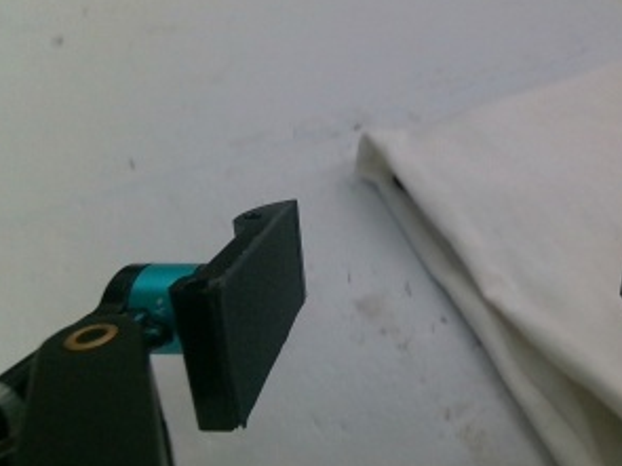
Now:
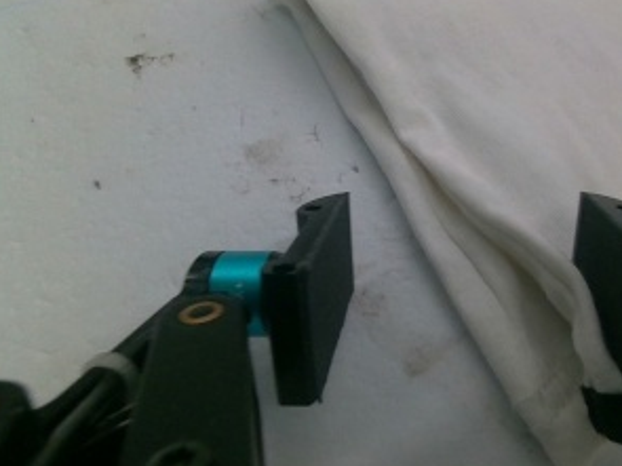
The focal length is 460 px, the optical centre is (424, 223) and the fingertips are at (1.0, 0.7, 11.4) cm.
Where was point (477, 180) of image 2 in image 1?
[554, 330]
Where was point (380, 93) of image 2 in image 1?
[468, 260]
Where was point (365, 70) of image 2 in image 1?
[455, 242]
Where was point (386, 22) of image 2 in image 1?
[465, 204]
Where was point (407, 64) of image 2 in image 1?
[484, 237]
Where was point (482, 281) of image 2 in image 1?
[561, 419]
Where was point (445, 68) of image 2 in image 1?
[511, 240]
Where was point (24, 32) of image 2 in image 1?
[169, 201]
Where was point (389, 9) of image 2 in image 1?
[465, 194]
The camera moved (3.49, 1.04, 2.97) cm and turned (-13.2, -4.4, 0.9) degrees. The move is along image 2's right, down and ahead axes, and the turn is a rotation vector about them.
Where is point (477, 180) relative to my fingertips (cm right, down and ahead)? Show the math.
Same point in image 1: (554, 330)
Lens distortion: small
Without the rotation = (554, 330) rotated by (13.2, 4.4, -0.9) degrees = (590, 221)
Disparity in x = 590 - 477 = 113 px
Pixels from centre = 590 - 424 = 166 px
Depth = (focal length · move right - pixels from centre · move ahead) / disparity = (460 · 3.49 - 166 · 2.97) / 113 = (1605.4 - 493.02) / 113 = 1112.38 / 113 = 9.8 cm
Right of the camera = (x - centre x) · depth / focal length = (477 - 424) · 9.8 / 460 = 1.1 cm
Down from the camera = (y - centre y) · depth / focal length = (180 - 223) · 9.8 / 460 = -0.9 cm
From the fingertips = (right, down, depth) - fingertips = (1.1, -0.9, 9.8) - (1.0, 0.7, 11.4) = (0.1, -1.6, -1.6) cm
Would closing now pinch that exact spot? no
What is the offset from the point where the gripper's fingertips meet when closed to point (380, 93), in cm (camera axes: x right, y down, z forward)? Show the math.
Same point in image 1: (468, 260)
Lens distortion: small
Without the rotation = (468, 260) rotated by (13.2, 4.4, -0.9) degrees = (504, 152)
Disparity in x = 504 - 380 = 124 px
Pixels from centre = 504 - 424 = 80 px
Depth = (focal length · move right - pixels from centre · move ahead) / disparity = (460 · 3.49 - 80 · 2.97) / 124 = (1605.4 - 237.6) / 124 = 1367.8 / 124 = 11.0 cm
Right of the camera = (x - centre x) · depth / focal length = (380 - 424) · 11.0 / 460 = -1.1 cm
Down from the camera = (y - centre y) · depth / focal length = (93 - 223) · 11.0 / 460 = -3.1 cm
From the fingertips = (right, down, depth) - fingertips = (-1.1, -3.1, 11.0) - (1.0, 0.7, 11.4) = (-2.1, -3.8, -0.4) cm
Would closing now pinch that exact spot? no
